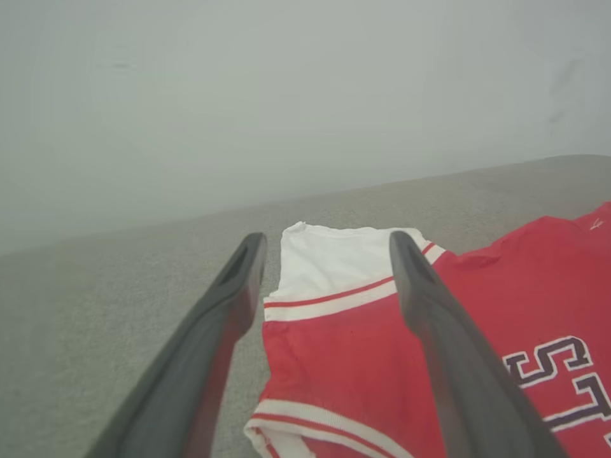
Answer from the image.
The picture puts pixel 39,437 at a depth of 193 mm.
In camera coordinates, pixel 35,113 has a depth of 429 mm.
Measured in 3D, the distance from pixel 391,413 to pixel 168,191 is 469 mm.
Pixel 401,200 has a depth from the camera of 394 mm.
Of the two, pixel 168,191 and pixel 230,230, the one nearest the camera is pixel 230,230.
